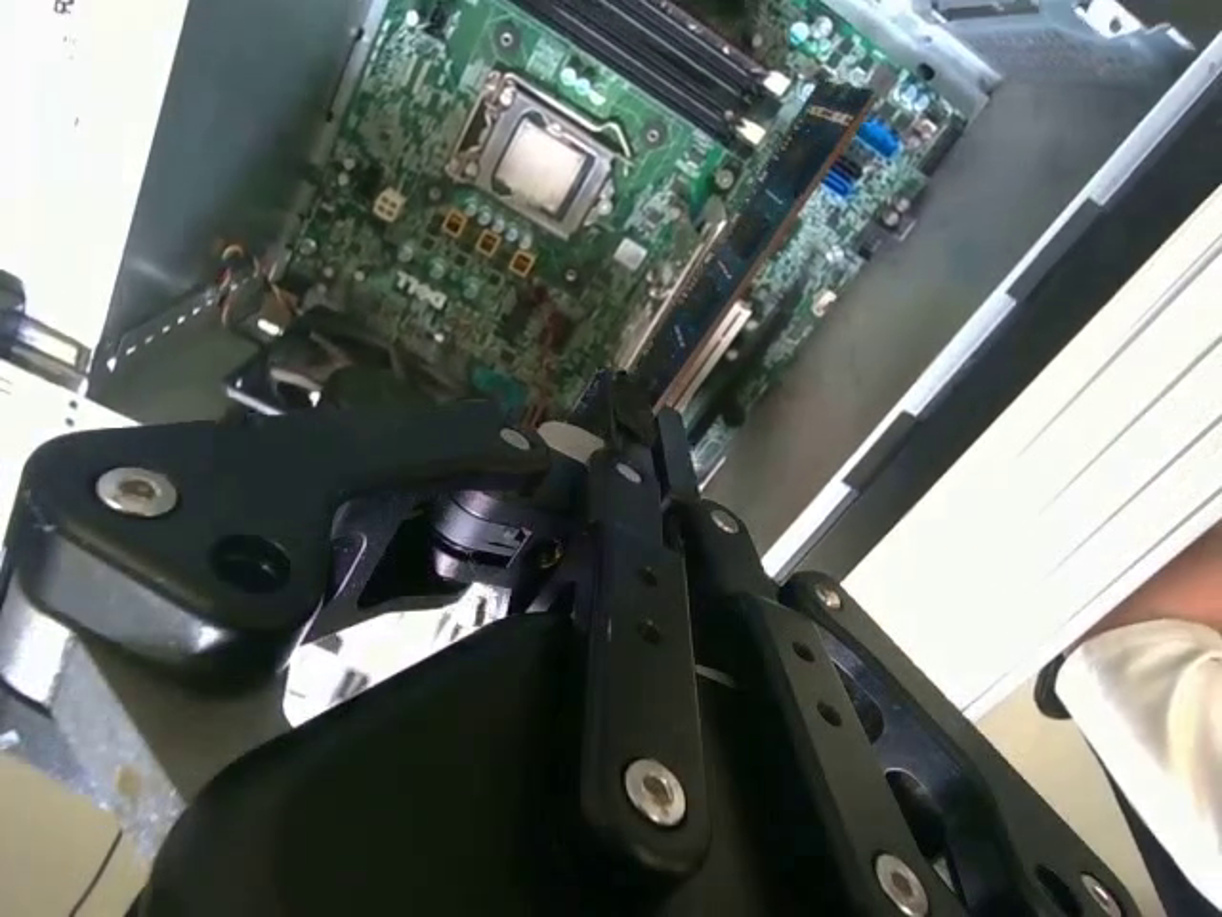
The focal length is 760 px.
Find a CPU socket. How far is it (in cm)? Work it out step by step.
Location: (527, 151)
Endpoints: (469, 123), (611, 192)
Apparent size = sqrt((611 - 469)^2 + (192 - 123)^2) = 158 px
Real size: about 7.1 cm
Distance from the camera = focal length * real size / apparent size = 760 * 7.1 / 158 = 34.2 cm
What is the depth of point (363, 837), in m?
0.056
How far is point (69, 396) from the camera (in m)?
0.240
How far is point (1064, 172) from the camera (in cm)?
25.1
